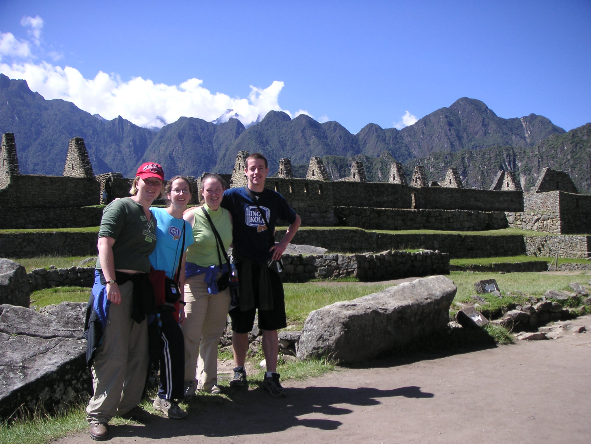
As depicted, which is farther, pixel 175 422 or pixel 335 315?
pixel 335 315

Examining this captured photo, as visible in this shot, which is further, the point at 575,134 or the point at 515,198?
the point at 575,134

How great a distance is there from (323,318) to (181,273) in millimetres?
2055

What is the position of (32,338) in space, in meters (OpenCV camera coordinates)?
(-2.40, 1.06, 4.03)

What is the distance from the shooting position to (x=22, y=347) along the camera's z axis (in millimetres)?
3881

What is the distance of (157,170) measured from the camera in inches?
144

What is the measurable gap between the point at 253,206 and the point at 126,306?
150 centimetres

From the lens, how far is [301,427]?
10.8 feet

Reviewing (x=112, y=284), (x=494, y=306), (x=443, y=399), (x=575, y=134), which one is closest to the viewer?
(x=112, y=284)

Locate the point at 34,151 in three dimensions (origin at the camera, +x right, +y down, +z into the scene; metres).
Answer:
(-46.53, -12.56, 78.44)

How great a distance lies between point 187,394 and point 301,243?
565 inches

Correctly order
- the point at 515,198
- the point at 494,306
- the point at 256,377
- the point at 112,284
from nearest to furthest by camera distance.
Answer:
the point at 112,284 → the point at 256,377 → the point at 494,306 → the point at 515,198

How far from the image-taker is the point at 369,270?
12023 millimetres

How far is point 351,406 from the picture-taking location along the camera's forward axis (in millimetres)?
3758

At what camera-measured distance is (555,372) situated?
488 cm

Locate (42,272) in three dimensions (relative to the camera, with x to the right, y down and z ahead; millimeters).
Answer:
(-5785, 1160, 10086)

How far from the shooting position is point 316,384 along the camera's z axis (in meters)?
4.43

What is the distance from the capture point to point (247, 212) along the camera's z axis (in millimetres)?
4242

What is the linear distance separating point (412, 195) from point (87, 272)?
22.0m

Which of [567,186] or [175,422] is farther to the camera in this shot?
[567,186]

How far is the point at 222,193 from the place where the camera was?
164 inches

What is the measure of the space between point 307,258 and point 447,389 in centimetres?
752

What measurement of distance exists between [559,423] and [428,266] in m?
10.3
